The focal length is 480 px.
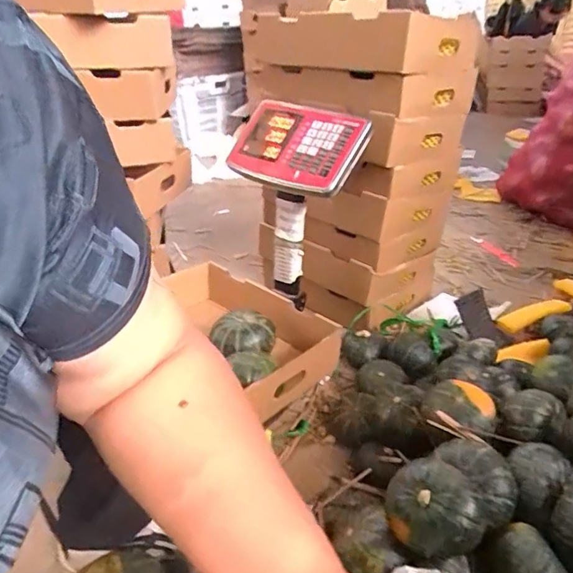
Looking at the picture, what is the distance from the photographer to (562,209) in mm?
1536

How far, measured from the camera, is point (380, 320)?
3.356 ft

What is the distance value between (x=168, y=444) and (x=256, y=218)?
5.800 feet

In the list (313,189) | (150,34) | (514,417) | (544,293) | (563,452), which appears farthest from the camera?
(544,293)

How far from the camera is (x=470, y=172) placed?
6.839 ft

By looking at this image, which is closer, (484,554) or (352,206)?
(484,554)

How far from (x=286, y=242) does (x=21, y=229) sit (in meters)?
0.749

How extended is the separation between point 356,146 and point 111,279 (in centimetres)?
63.7

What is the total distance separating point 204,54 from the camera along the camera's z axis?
91.65 inches

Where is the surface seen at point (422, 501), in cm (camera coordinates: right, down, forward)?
(13.5, 21.4, 48.1)

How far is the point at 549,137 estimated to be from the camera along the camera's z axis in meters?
1.553

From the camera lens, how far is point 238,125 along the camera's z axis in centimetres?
260.8

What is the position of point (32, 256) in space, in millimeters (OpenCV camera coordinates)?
(-103, -12, 194)

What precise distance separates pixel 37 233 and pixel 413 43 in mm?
878

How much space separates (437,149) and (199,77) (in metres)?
1.816

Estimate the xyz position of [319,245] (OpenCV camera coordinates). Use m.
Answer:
(0.073, -0.089, 1.057)

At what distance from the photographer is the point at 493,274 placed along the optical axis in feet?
4.325

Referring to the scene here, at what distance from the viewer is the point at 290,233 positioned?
909mm

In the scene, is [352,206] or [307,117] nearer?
[307,117]

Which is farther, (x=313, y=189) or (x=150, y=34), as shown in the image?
(x=150, y=34)

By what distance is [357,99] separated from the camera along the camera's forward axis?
87.6cm

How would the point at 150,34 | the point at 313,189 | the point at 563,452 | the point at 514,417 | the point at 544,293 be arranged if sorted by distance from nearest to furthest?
the point at 563,452 → the point at 514,417 → the point at 313,189 → the point at 150,34 → the point at 544,293

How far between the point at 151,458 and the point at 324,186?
0.566m
